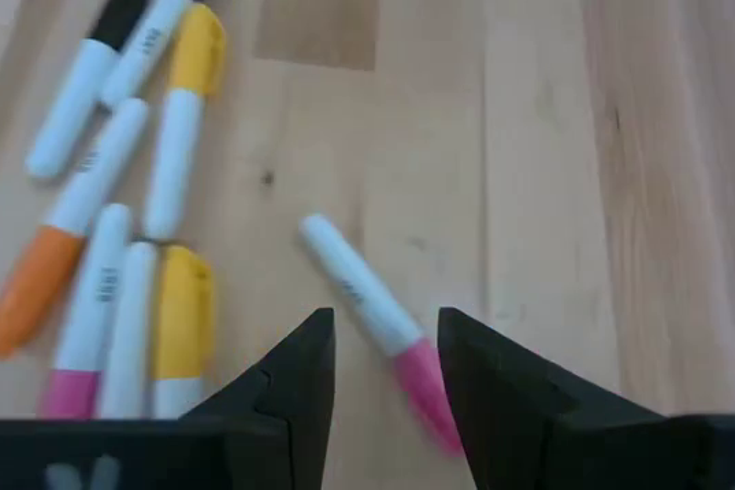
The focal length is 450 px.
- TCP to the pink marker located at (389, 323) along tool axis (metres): 0.019
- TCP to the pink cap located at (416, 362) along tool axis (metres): 0.014
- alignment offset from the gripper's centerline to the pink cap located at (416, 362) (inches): right: 0.4 and down: 0.8
